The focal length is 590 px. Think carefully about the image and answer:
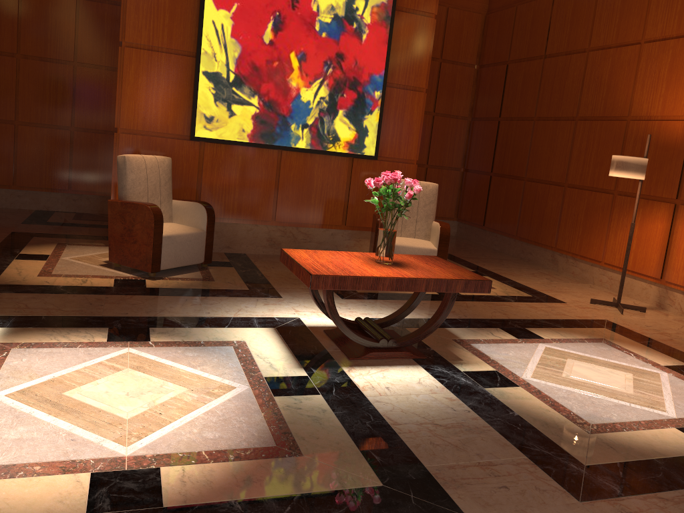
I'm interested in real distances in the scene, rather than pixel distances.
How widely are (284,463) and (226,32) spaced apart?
178 inches

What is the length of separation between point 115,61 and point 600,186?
19.9ft

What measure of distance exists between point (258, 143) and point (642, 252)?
161 inches

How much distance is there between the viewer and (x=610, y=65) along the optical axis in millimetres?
6623

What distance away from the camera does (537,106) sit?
7.82m

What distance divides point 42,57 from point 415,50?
454cm

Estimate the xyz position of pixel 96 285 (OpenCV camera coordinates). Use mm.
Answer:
(-1853, 398, 4467)

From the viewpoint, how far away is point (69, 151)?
296 inches

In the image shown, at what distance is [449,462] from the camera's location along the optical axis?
2.47m

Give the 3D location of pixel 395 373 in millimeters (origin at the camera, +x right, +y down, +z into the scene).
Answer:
(308, 803, 3391)

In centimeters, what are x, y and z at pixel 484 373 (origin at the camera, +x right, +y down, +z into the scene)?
(85, 84, 354)

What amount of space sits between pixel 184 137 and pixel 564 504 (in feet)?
15.6

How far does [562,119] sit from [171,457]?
6.52 m

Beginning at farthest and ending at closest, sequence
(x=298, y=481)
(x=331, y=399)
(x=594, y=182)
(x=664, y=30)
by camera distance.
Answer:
(x=594, y=182) → (x=664, y=30) → (x=331, y=399) → (x=298, y=481)

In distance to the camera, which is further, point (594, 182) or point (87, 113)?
point (87, 113)

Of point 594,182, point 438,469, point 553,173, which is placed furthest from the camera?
point 553,173

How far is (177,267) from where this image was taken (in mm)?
5324

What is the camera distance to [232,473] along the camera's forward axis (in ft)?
7.24

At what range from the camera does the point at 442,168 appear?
9313 mm

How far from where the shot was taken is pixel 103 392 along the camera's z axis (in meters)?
2.74

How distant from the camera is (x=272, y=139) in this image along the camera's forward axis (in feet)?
19.9

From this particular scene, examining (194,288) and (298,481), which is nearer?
(298,481)
